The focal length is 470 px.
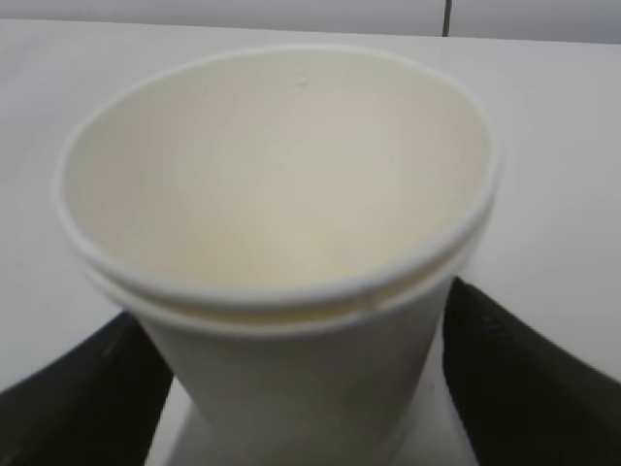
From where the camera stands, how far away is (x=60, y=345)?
16.2 cm

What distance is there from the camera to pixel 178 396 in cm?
14.4

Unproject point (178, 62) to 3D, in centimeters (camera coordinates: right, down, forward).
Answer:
(-9.2, -10.5, 32.9)

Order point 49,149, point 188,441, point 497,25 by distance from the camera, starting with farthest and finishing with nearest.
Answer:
point 497,25 → point 49,149 → point 188,441

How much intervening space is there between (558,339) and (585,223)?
0.195ft

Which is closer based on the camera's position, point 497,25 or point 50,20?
point 497,25

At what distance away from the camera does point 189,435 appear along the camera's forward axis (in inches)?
5.30

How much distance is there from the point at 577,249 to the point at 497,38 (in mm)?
213

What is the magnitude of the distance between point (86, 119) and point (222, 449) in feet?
0.701

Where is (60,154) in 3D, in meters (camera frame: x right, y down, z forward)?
(-0.131, -0.032, 0.250)

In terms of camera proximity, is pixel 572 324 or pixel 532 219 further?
pixel 532 219

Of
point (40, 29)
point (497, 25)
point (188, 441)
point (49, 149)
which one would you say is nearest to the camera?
point (188, 441)

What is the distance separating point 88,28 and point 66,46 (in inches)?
1.35

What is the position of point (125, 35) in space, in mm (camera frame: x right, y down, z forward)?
(-145, -140, 373)

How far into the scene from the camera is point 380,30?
0.350 metres

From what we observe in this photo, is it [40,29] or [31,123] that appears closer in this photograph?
[31,123]

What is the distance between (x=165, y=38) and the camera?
364 millimetres

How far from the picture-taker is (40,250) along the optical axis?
19.8cm

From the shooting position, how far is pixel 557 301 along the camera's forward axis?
161mm

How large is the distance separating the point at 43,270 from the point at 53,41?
0.261 m

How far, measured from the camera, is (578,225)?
0.187 m

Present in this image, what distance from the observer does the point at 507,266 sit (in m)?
0.174
